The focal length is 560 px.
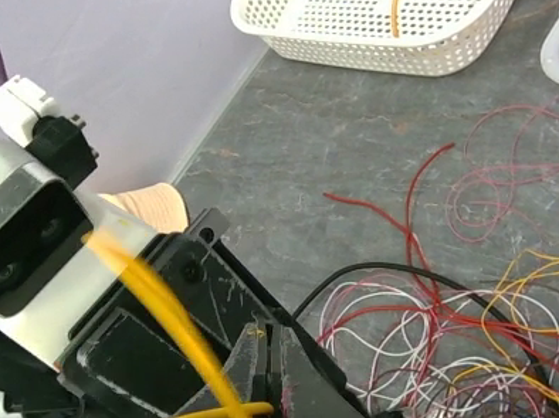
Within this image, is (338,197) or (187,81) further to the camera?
(187,81)

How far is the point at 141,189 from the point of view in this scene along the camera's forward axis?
33.05 inches

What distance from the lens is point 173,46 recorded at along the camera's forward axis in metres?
0.793

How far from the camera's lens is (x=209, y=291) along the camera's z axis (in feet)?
0.592

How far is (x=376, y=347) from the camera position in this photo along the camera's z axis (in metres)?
0.526

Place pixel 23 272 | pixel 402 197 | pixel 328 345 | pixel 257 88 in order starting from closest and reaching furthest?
pixel 23 272
pixel 328 345
pixel 402 197
pixel 257 88

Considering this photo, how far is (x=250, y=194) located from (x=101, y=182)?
0.771 feet

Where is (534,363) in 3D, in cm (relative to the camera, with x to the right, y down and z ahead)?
(21.0, 12.8, 44.6)

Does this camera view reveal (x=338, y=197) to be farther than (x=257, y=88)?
No

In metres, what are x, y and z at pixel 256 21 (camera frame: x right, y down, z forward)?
(-0.031, -0.251, 0.773)

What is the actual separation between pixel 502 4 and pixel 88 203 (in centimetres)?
55.1

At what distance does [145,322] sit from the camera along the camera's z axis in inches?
6.94

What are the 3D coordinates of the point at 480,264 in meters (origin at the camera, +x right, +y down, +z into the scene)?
(0.189, 0.052, 0.519)

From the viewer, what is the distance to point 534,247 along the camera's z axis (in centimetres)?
50.2

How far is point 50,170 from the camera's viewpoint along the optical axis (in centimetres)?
16.1

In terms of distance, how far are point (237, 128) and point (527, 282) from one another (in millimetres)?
433

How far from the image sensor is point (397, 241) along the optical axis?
572 mm

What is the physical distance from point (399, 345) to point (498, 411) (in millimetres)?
107

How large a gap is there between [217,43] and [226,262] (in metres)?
0.698

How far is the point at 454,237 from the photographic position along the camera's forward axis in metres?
0.544

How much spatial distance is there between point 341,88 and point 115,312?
582 millimetres

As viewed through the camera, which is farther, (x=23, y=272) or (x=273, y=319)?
(x=273, y=319)

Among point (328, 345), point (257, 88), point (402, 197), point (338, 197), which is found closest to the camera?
point (328, 345)
